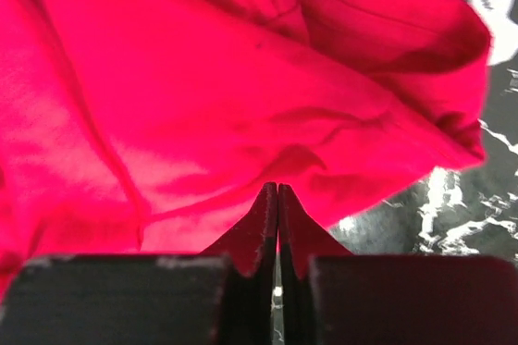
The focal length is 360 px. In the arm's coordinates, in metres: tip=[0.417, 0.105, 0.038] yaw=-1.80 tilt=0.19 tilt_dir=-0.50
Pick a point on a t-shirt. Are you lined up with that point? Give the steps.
T-shirt: at (166, 56)
Spot straight below the gripper: (275, 168)
Offset right in the image ≈ -0.036 m
Offset up in the image ≈ 0.054 m
Image right, in the arm's axes = (cos(yaw), sin(yaw)) = (cos(-1.80), sin(-1.80)) = (-0.227, -0.974)
Image up, in the arm's axes = (-sin(yaw), cos(yaw)) = (0.974, -0.227)
Move = offset right * image right + offset up * image up = -0.036 * (-0.227, -0.974) + 0.054 * (0.974, -0.227) = (0.061, 0.023) m
New position = tip + move = (0.417, 0.105) + (0.061, 0.023) = (0.478, 0.128) m
Distance to move = sqrt(0.061^2 + 0.023^2) = 0.065 m
Lined up (within 0.02 m)? 0.065 >= 0.02, so no
